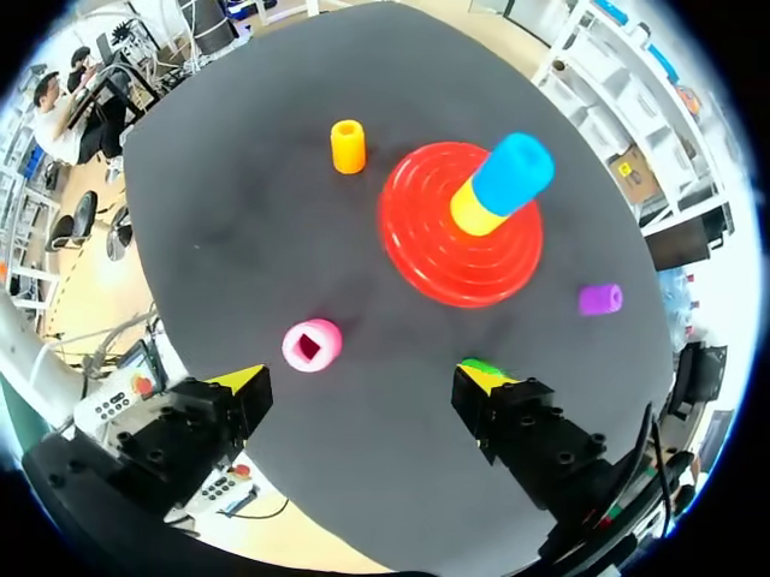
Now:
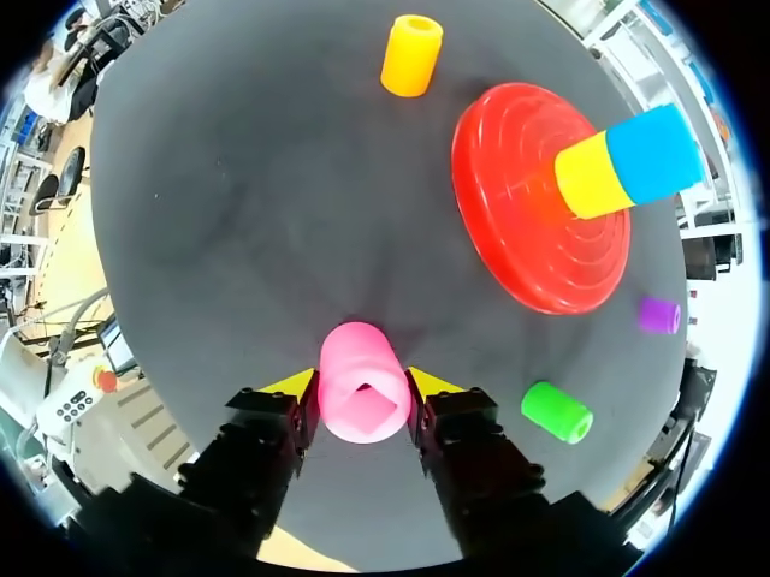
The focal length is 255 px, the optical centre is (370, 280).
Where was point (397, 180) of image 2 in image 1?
[345, 233]
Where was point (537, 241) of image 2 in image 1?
[435, 257]
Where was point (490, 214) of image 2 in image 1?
[399, 246]
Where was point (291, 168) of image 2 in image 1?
[283, 231]
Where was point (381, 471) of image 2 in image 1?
[355, 430]
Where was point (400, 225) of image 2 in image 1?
[348, 260]
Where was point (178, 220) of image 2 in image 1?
[213, 265]
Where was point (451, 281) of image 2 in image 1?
[384, 291]
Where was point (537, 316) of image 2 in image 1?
[455, 310]
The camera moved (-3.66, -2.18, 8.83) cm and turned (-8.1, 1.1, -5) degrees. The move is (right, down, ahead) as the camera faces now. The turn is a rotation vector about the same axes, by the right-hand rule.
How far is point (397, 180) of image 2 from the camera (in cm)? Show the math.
In image 1: (345, 233)
Lens distortion: small
Without the rotation = (345, 233) rotated by (8.1, -1.1, 5) degrees = (345, 192)
Disparity in x = 345 - 397 = -52 px
Pixels from centre = 345 - 370 = -25 px
Depth = (focal length * move right - pixels from centre * move ahead) / disparity = (255 * (-3.66) - (-25) * 8.83) / (-52) = (-933.3 - (-220.75)) / (-52) = -712.55 / (-52) = 13.7 cm
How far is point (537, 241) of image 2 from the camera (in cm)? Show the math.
In image 1: (435, 257)
Lens distortion: too large to triangulate
Estimated depth: about 11.5 cm
